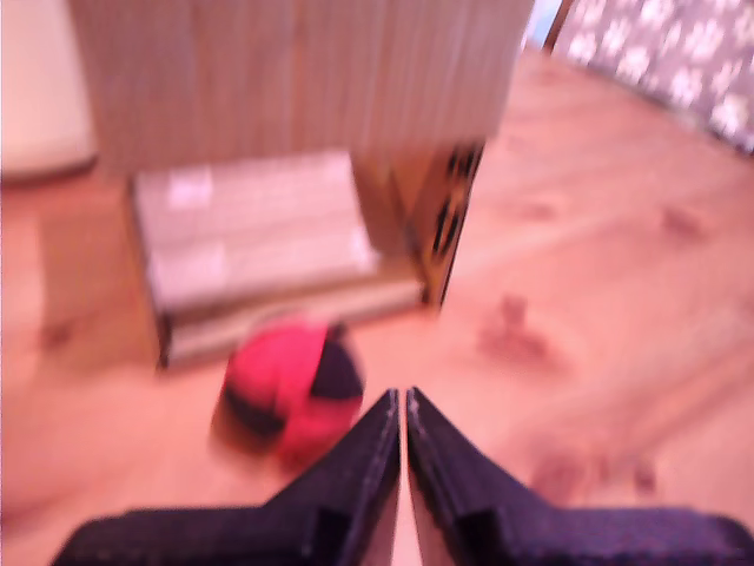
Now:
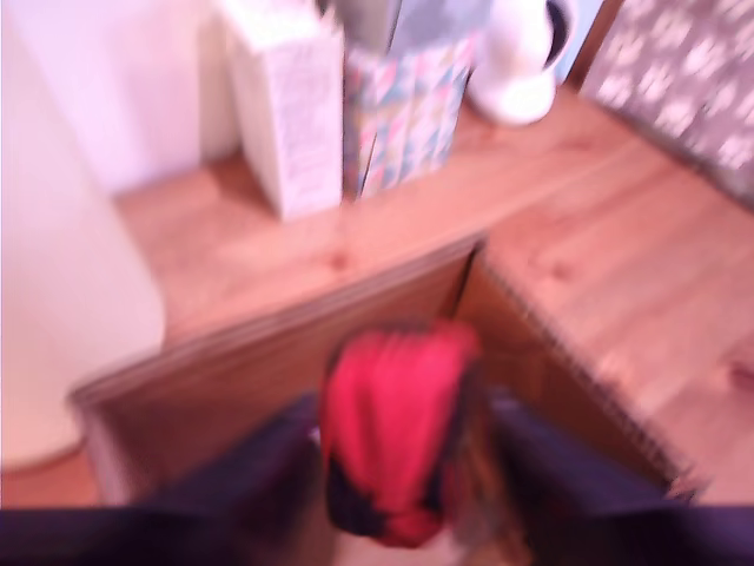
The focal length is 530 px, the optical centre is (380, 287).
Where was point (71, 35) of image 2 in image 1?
out of view
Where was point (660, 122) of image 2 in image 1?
[620, 72]
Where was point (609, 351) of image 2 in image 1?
[548, 189]
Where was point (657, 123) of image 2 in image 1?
[618, 73]
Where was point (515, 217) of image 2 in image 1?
hidden
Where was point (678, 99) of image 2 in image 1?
[634, 50]
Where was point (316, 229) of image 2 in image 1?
hidden
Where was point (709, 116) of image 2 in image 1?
[660, 58]
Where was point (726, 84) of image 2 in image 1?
[672, 29]
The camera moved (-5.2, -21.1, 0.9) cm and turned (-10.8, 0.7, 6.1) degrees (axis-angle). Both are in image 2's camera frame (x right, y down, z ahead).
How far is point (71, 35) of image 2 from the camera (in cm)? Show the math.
Same point in image 1: out of view, so can't triangulate
Depth ~ 33.7 cm
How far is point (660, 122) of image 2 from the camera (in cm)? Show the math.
Same point in image 1: (620, 72)
Lens distortion: small
Without the rotation = (620, 72) rotated by (10.8, -0.7, -6.1) degrees = (605, -82)
Parallax in y = -82 - 122 = -204 px
Pixels from centre = -82 - 287 = -369 px
Depth = (focal length * move down - pixels from centre * move ahead) / parallax = (530 * (-21.1) - (-369) * 0.9) / (-204) = (-11183 - (-332.1)) / (-204) = -10850.9 / (-204) = 53.2 cm
